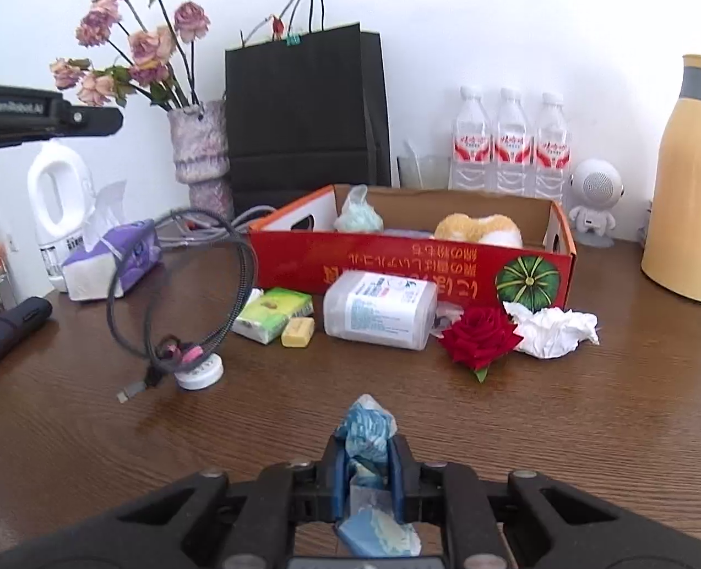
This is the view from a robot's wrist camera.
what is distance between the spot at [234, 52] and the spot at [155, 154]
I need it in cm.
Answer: Estimated: 37.1 centimeters.
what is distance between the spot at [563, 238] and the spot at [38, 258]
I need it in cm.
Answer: Estimated: 170.6 centimeters.
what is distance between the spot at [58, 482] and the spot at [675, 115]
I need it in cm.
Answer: Estimated: 72.0 centimeters.
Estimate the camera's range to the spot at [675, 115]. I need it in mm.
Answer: Its depth is about 359 millimeters.
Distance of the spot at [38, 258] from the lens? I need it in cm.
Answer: Maybe 127.7 centimeters.
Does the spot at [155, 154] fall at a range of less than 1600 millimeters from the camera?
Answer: yes
